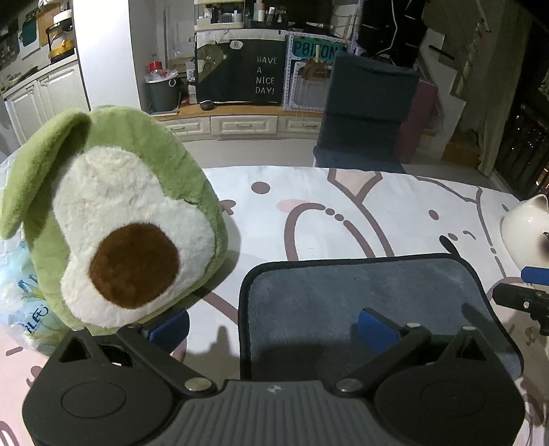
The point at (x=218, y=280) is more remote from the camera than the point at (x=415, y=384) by 19.0 centimeters.
